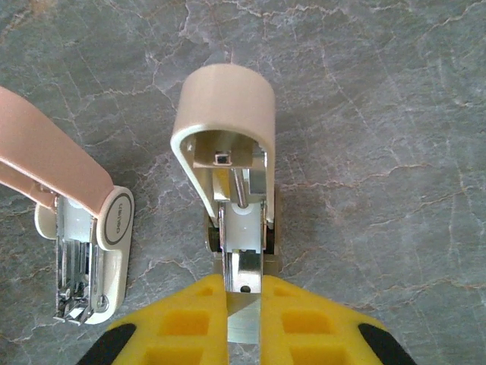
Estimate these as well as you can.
What is the separation between the fingertips and the stapler at pixel (63, 179) in cm? Answer in a sentence.
=> Distance from the claw tips to the stapler at pixel (63, 179) is estimated at 6.5 cm.
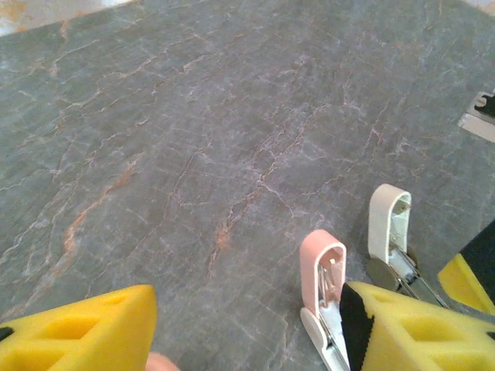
What is the separation between the fingertips and the pink stapler in cm? Answer in a sentence.
=> Distance from the claw tips to the pink stapler is estimated at 8.0 cm.
